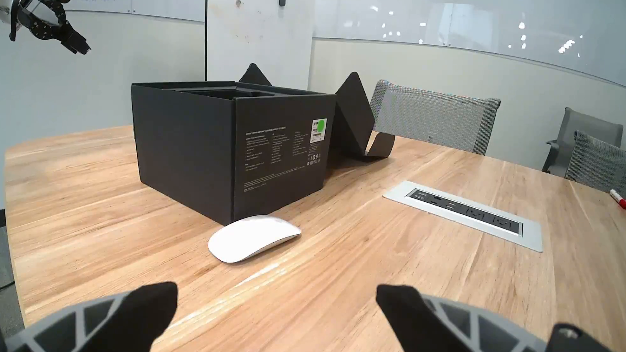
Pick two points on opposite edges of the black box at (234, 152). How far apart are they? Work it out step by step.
Real size ≈ 29.4 cm
Endpoints: (137, 153), (327, 152)
Size in pixels = sqrt((327 - 137)^2 + (153 - 152)^2) = 190 px
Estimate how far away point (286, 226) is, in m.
0.36
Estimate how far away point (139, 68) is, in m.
2.05
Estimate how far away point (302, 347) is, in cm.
22.4
